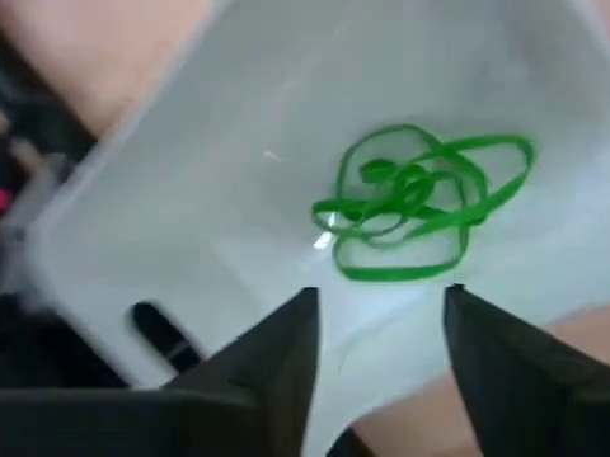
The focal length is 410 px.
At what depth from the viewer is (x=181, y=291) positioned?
21.7cm

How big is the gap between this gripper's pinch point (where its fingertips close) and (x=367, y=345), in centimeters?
9.6

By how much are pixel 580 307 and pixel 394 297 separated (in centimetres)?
8.6

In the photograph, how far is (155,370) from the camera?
202mm

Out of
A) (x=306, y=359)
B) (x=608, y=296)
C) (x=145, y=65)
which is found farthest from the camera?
(x=145, y=65)

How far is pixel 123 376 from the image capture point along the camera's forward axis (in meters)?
0.185

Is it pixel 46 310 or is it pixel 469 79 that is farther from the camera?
pixel 46 310

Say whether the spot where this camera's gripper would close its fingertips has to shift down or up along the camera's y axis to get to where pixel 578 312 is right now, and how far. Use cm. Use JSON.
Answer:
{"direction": "down", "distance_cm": 1.9}

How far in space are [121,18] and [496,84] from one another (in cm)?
17.3

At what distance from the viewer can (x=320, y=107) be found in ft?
0.604

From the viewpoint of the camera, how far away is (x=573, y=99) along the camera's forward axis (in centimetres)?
14.9

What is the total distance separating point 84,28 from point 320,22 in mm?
120

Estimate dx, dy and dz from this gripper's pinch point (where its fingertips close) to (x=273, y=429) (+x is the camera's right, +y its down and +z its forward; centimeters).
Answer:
(-2.6, 1.1, -4.3)

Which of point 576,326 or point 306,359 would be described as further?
point 576,326

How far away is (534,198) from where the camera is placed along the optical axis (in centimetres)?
16.7

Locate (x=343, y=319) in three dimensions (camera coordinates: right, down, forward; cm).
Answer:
(2.0, 4.7, 21.0)

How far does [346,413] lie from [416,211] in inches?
3.57

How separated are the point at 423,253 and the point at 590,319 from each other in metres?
0.084

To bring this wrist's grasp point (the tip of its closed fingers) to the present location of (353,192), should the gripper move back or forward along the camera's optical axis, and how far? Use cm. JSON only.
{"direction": "forward", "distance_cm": 8.4}

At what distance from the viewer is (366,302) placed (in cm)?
20.3

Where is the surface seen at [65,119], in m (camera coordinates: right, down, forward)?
(-0.124, -0.056, 0.226)

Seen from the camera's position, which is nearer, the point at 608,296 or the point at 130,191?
the point at 608,296

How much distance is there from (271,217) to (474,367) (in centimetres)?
14.3

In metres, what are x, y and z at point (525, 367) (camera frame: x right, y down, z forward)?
(0.036, 0.022, 0.063)

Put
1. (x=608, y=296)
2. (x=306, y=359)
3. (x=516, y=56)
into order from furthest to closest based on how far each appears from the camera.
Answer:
(x=608, y=296)
(x=516, y=56)
(x=306, y=359)

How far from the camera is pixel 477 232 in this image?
18.0 cm

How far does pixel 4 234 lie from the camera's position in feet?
0.741
